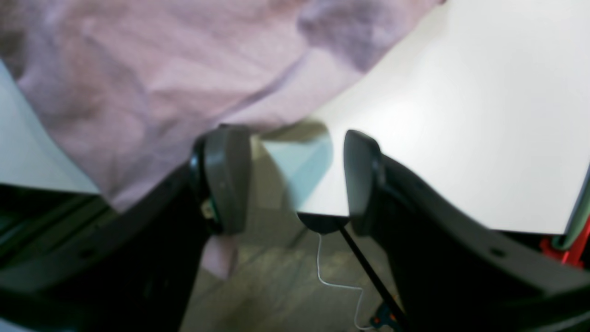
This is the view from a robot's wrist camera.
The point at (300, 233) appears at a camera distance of 37.8 inches.
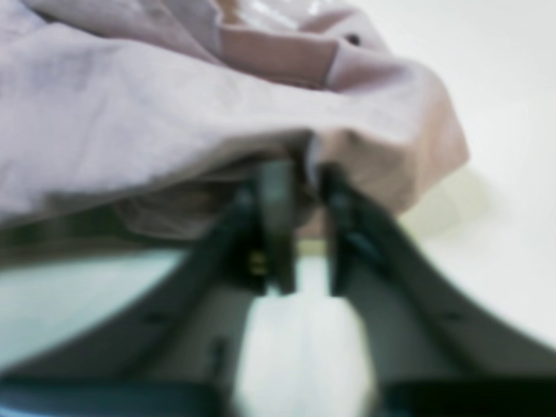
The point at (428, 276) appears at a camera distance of 2.6 inches.
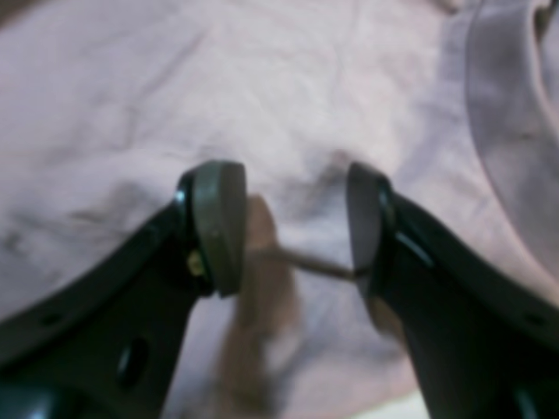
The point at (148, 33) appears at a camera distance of 5.5 inches.
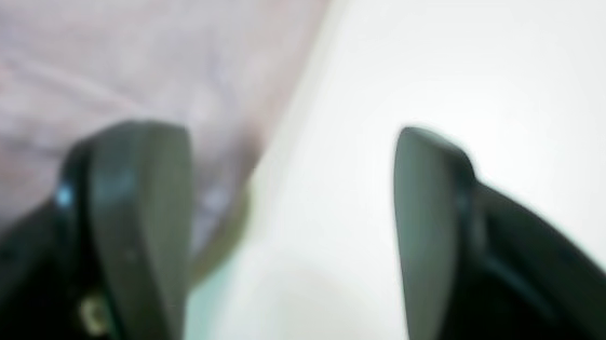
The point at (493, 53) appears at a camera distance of 6.6 inches.
